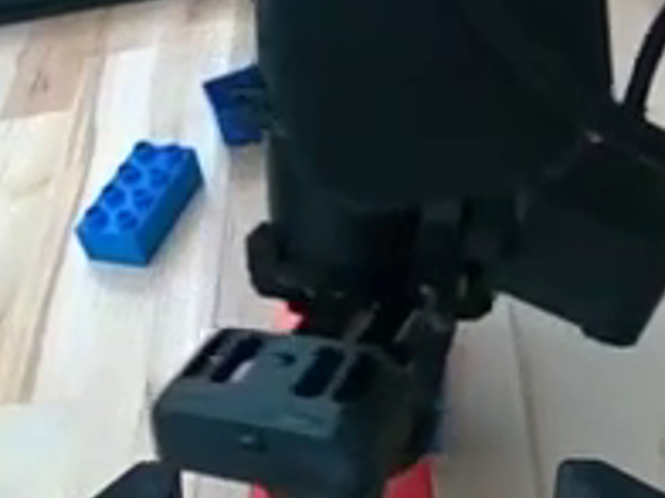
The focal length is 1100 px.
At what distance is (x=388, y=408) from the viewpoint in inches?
9.46

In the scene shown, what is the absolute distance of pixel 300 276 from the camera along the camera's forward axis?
0.293 m

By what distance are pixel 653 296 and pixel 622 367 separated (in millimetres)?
139

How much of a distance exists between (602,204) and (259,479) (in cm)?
10.6

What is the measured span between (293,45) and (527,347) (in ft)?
0.855

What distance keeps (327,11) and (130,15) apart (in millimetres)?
513

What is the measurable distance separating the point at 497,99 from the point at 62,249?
0.362m

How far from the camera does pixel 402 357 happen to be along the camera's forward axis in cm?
25.9

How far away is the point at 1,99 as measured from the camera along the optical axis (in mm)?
631

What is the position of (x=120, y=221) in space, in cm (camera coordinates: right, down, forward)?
(-9.7, -1.2, 49.3)

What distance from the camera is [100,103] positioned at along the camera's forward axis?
60.9 cm

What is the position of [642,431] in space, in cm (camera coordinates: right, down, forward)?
(10.8, 6.5, 38.9)

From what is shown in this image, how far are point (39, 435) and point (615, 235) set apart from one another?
25.9 cm

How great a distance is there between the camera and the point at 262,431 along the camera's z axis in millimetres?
234

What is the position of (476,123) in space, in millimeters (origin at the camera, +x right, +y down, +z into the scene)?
(25, -22, 198)

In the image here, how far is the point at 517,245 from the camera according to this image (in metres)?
0.277

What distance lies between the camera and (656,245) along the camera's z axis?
0.896 ft

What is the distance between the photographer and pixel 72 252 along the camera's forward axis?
0.517 metres
